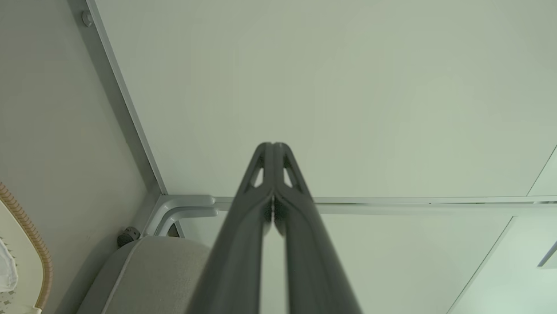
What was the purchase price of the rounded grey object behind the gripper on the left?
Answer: The photo does not show what the rounded grey object cost, so its price cannot be determined.
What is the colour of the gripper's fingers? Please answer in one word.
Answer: Grey
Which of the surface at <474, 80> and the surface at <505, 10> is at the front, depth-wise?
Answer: The surface at <505, 10>
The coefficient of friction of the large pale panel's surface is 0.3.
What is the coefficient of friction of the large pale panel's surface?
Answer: The coefficient of friction of the large pale panel's surface is 0.3.
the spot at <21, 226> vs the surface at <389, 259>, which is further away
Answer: The surface at <389, 259>
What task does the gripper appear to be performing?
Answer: No particular task is evident, as the gripper's fingers are closed together and do not appear to be holding anything.
